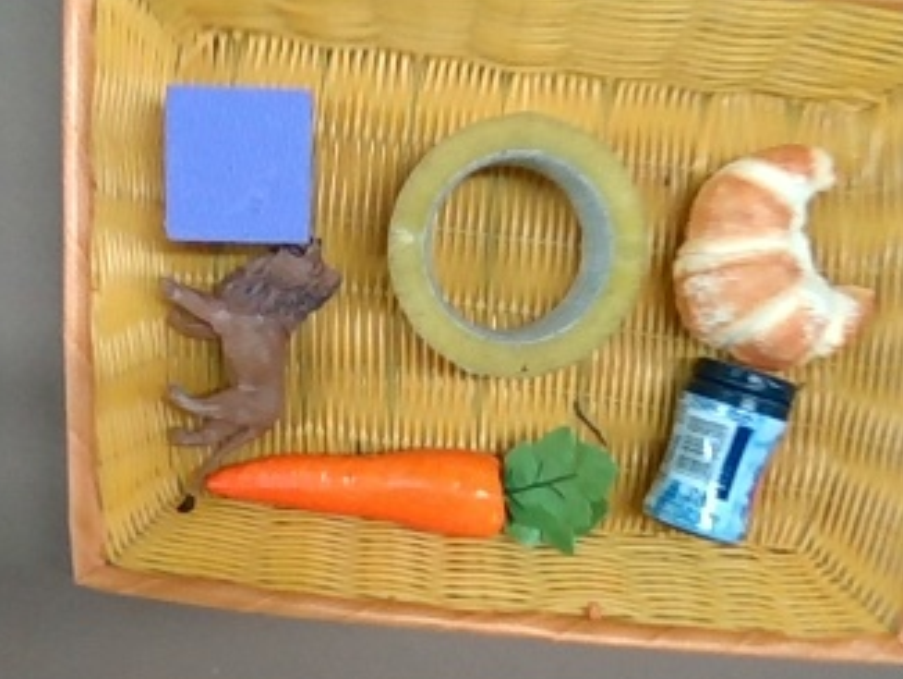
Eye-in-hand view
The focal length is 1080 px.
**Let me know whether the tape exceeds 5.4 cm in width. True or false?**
true

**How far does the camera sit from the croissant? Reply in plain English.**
Around 46.4 cm.

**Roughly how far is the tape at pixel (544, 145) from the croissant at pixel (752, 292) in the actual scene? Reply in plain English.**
Around 11.1 cm.

